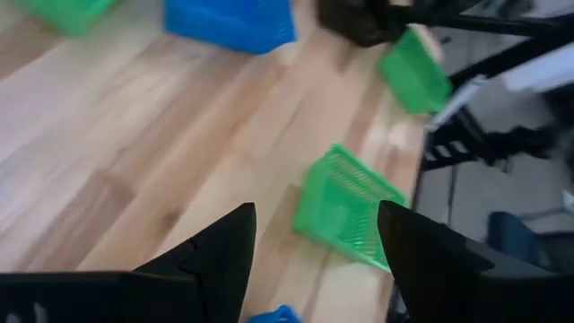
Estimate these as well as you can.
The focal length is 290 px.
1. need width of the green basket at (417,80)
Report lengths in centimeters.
15.7 centimetres wide.
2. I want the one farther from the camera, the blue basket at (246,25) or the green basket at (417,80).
The green basket is further.
